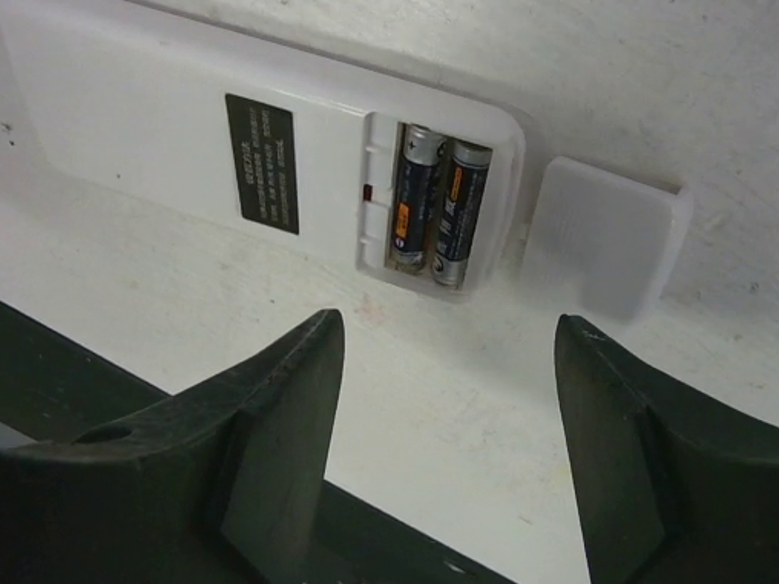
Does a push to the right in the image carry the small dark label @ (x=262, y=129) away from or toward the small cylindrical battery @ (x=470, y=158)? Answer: toward
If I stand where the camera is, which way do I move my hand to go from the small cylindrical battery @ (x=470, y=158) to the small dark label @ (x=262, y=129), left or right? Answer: left
